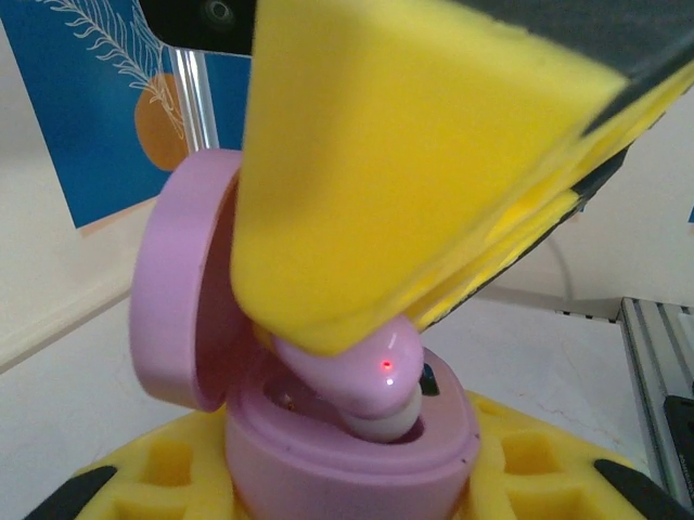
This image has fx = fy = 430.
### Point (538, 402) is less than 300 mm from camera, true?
No

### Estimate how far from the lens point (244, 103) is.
About 745 mm.

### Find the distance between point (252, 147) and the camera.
Around 41 mm.

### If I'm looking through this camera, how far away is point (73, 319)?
620 mm or so.

